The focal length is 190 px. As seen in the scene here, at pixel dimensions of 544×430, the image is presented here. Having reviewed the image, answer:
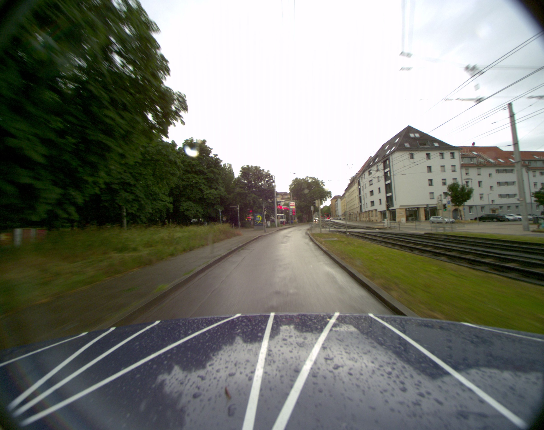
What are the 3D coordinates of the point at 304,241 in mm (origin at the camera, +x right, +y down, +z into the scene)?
(2340, 1807, 14277)

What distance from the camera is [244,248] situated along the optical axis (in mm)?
11114

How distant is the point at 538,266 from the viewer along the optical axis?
6033 millimetres

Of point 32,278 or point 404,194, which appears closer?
point 32,278

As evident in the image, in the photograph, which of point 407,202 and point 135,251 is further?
point 407,202

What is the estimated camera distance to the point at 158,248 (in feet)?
25.5

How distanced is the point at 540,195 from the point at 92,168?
7059 cm

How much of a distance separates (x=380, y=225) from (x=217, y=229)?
4332 centimetres

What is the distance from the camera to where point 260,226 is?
91.1 ft

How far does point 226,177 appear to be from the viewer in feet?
152

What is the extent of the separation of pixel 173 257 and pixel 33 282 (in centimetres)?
376

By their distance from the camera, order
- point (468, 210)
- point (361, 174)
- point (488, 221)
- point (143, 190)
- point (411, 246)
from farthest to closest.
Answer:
1. point (361, 174)
2. point (468, 210)
3. point (488, 221)
4. point (143, 190)
5. point (411, 246)

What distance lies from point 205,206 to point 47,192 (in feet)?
104

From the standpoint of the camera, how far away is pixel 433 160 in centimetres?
4375

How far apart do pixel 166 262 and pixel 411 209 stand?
50.3 metres

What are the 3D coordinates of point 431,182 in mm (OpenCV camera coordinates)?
(36588, -7958, 44133)

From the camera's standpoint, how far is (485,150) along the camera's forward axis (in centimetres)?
5181

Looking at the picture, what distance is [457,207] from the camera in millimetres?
36448

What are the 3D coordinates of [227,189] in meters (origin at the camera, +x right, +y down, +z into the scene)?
(-10.82, -6.55, 45.06)

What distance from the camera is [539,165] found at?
49.0 m

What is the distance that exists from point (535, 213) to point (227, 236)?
7577 centimetres

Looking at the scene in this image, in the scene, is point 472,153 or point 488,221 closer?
point 488,221

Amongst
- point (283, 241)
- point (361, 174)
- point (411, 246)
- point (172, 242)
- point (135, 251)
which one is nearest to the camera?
point (135, 251)
